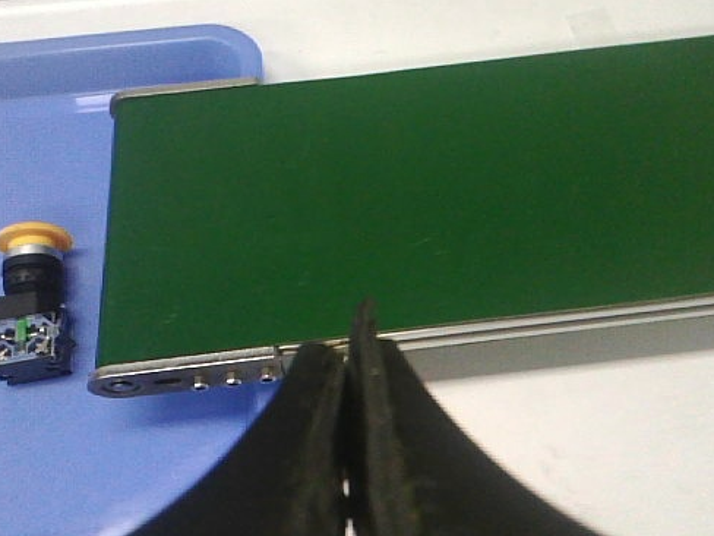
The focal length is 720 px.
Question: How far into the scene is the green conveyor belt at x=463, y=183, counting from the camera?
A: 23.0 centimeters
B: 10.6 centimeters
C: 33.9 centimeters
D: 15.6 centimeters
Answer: C

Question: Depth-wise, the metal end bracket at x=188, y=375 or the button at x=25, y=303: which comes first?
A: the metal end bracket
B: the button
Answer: A

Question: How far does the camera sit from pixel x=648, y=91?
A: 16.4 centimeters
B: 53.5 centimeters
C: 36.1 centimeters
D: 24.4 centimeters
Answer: C

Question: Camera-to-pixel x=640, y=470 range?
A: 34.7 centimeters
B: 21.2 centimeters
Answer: A

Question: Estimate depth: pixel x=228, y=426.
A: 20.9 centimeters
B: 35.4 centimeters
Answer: B

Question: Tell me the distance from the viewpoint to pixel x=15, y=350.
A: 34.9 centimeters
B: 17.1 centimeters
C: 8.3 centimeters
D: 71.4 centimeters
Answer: A

